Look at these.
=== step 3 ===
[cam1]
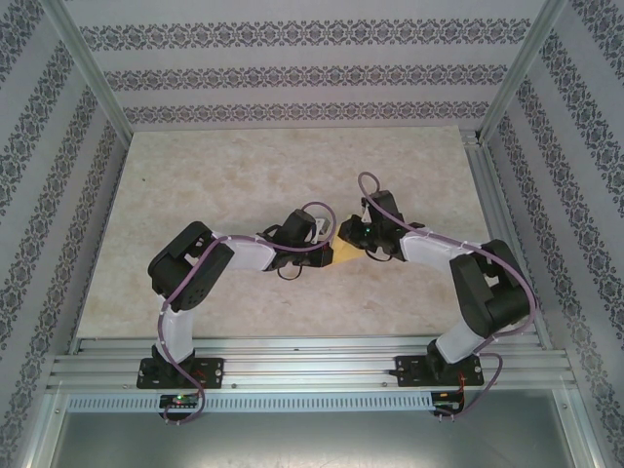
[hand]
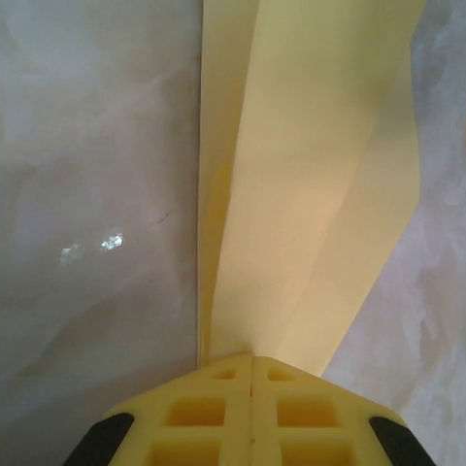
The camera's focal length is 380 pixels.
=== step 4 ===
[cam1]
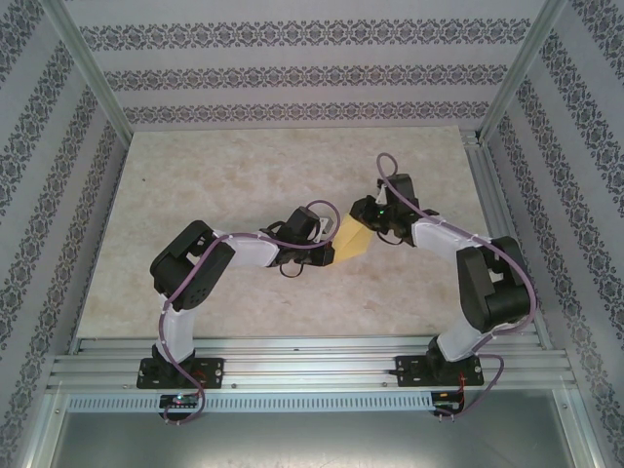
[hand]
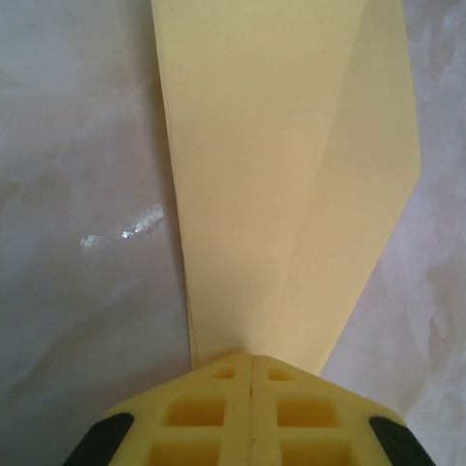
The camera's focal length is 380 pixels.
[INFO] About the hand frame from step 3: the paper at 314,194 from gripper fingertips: 0.053 m
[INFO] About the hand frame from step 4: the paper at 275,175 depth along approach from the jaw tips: 0.029 m
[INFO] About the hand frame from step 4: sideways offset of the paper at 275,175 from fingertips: right by 0.006 m
